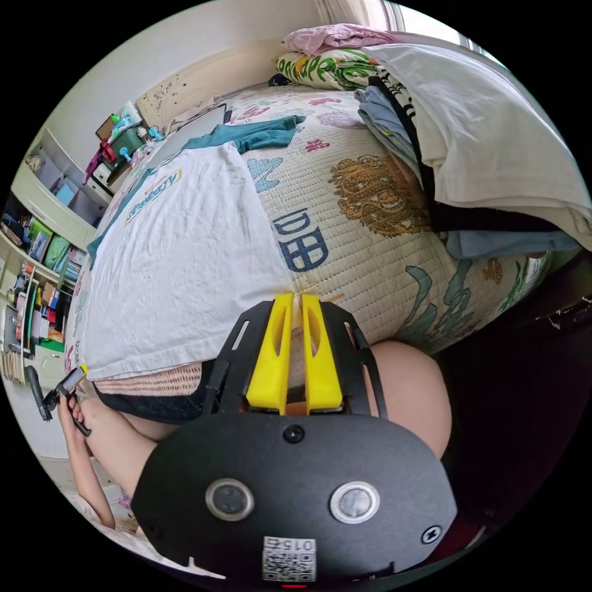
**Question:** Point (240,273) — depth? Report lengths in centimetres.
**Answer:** The depth is 28.6 centimetres.

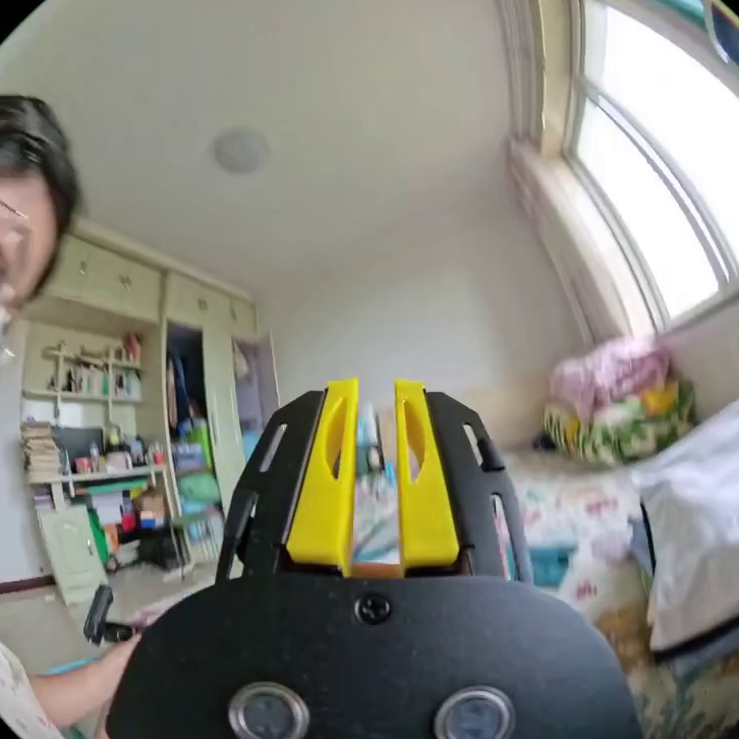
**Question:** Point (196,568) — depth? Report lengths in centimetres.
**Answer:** The depth is 265.7 centimetres.

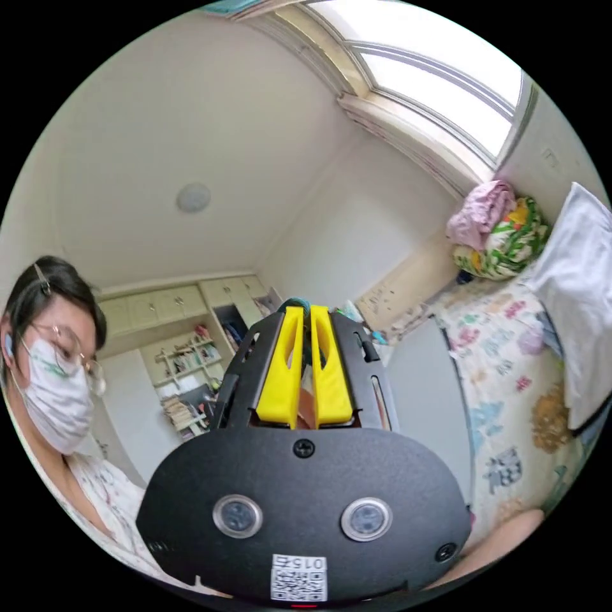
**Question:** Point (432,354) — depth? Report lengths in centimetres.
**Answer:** The depth is 128.6 centimetres.

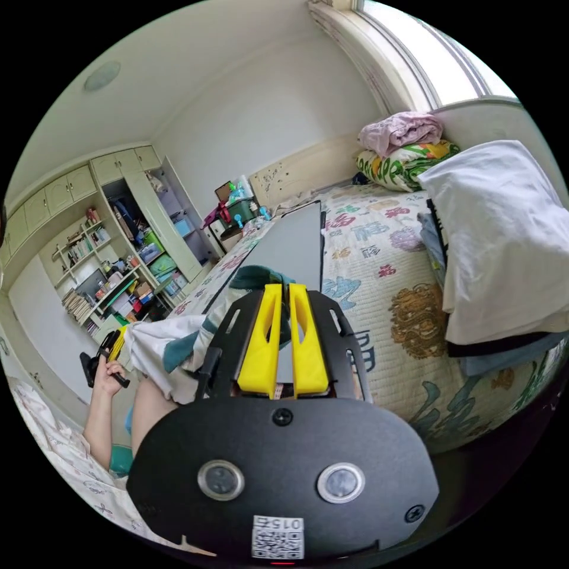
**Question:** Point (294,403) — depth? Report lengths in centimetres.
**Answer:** The depth is 4.8 centimetres.

